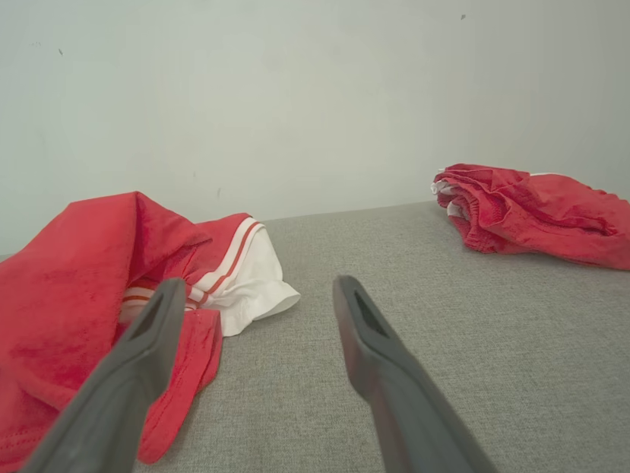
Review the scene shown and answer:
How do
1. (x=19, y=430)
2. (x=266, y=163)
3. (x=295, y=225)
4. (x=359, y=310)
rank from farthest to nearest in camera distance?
(x=266, y=163) → (x=295, y=225) → (x=19, y=430) → (x=359, y=310)

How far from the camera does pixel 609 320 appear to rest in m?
0.261

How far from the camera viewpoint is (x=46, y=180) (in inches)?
23.76

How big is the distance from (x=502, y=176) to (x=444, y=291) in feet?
0.405

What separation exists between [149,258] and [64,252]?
0.172 ft

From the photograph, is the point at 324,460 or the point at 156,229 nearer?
the point at 324,460

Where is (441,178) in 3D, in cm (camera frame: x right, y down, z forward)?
(13.7, -6.2, 43.3)

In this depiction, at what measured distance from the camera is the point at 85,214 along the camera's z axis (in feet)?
0.788

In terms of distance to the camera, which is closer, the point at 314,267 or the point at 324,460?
the point at 324,460

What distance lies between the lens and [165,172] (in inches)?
24.03

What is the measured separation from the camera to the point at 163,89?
566 millimetres

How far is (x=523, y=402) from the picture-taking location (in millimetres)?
205

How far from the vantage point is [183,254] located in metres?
0.266

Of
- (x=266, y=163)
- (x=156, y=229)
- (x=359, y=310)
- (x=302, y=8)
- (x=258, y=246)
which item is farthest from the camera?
(x=266, y=163)

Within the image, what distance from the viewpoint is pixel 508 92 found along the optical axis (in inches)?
23.42

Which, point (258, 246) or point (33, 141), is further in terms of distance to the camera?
point (33, 141)

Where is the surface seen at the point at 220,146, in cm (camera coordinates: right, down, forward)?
(-15.2, -14.4, 60.1)

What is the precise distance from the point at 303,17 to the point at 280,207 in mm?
273

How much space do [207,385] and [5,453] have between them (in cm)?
10.8

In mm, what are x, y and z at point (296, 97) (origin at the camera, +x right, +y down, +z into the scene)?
(-30, -206, 582)

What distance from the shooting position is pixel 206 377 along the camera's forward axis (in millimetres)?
222

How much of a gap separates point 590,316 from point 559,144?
449 millimetres

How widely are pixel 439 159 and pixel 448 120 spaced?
0.057 meters
